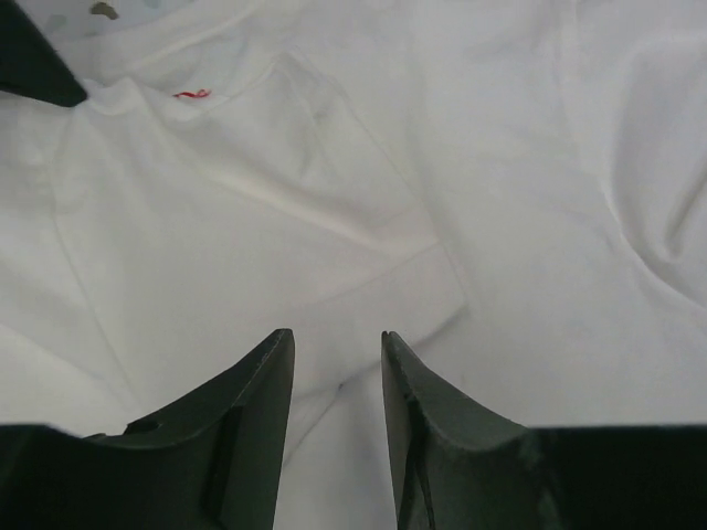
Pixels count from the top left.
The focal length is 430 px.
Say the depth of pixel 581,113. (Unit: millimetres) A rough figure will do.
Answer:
231 mm or so.
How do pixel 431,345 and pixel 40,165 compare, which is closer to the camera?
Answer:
It's pixel 431,345.
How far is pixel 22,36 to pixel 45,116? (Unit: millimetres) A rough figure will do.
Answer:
Around 59 mm, point to point.
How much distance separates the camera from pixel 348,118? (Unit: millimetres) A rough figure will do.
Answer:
I'd say 239 mm.
